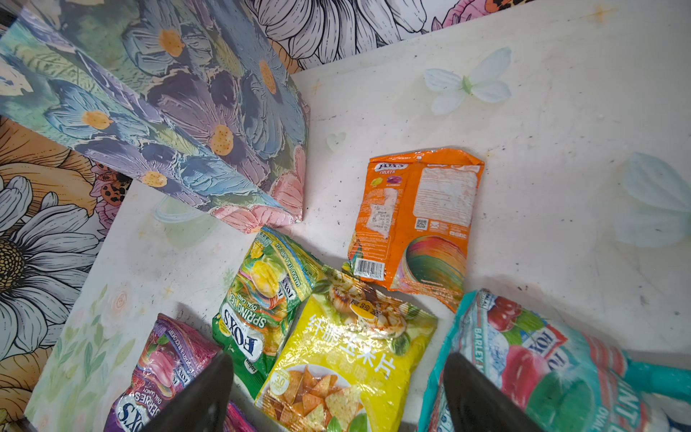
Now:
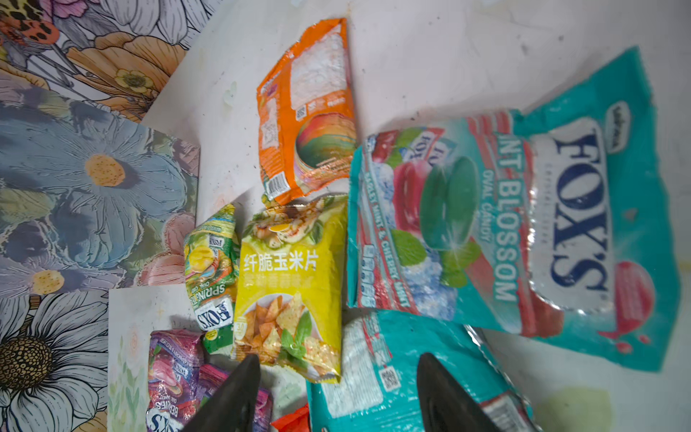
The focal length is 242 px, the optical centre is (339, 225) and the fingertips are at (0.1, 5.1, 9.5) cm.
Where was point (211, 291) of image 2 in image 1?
[253, 317]
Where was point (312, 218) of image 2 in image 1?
[399, 325]
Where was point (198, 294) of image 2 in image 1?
[240, 307]
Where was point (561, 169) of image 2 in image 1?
out of view
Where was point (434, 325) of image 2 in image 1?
out of view
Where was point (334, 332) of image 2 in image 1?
out of view
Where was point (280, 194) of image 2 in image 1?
[369, 277]
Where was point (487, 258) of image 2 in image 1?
out of view
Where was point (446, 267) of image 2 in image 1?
out of view
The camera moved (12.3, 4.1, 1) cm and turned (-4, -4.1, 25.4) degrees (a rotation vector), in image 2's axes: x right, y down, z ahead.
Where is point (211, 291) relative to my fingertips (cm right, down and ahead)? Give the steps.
Match in image 1: (253, 317)
Lens distortion: small
Corrected for the turn = (253, 317) rotated by (4, 4.1, -25.4) degrees = (315, 320)
Shift in x = 315 − 211 = 104 px
Pixels from centre = 315 − 339 = -24 px
Depth = (focal length × move right − pixels from centre × move ahead) / shift = (242 × 12.3 − (-24) × 1) / 104 = (2976.6 − (-24)) / 104 = 3000.6 / 104 = 28.9 cm
Right of the camera ≈ -15.3 cm
Down from the camera ≈ 7.3 cm
From the fingertips = (right, down, depth) − fingertips = (-15.3, 7.3, 28.9) − (0.1, 5.1, 9.5) = (-15.4, 2.2, 19.4) cm
Is that point where the fingertips would close? no
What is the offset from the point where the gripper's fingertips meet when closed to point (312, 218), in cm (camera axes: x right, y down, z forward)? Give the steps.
Match in image 1: (399, 325)
Lens distortion: small
Corrected for the turn = (399, 325) rotated by (4, 4.1, -25.4) degrees = (450, 270)
Shift in x = 450 − 312 = 138 px
Pixels from centre = 450 − 339 = 111 px
Depth = (focal length × move right − pixels from centre × move ahead) / shift = (242 × 12.3 − 111 × 1) / 138 = (2976.6 − 111) / 138 = 2865.6 / 138 = 20.8 cm
Right of the camera = (x − centre x) × depth / focal length = (312 − 339) × 20.8 / 242 = -2.3 cm
Down from the camera = (y − centre y) × depth / focal length = (218 − 225) × 20.8 / 242 = -0.6 cm
From the fingertips = (right, down, depth) − fingertips = (-2.3, -0.6, 20.8) − (0.1, 5.1, 9.5) = (-2.4, -5.7, 11.3) cm
Is that point where the fingertips would close? no
